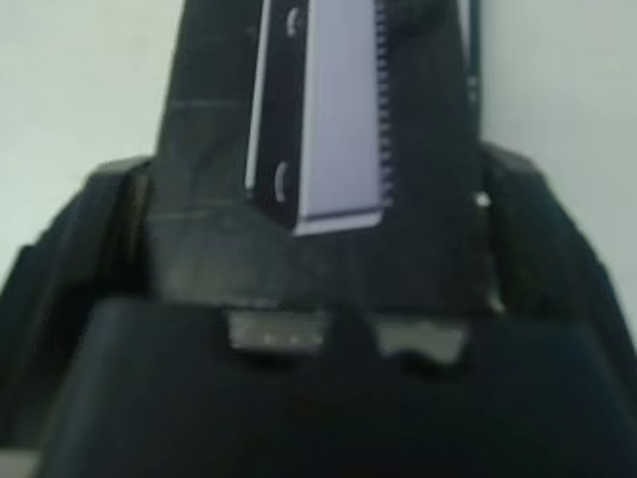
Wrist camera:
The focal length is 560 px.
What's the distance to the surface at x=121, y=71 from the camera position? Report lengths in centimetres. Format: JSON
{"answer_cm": 17.5}

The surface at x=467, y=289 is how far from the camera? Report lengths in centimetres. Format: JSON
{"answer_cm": 8.1}

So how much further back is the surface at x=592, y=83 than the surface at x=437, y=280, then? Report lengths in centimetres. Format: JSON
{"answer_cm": 9.0}

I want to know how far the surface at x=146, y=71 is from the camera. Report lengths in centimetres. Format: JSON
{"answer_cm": 17.5}

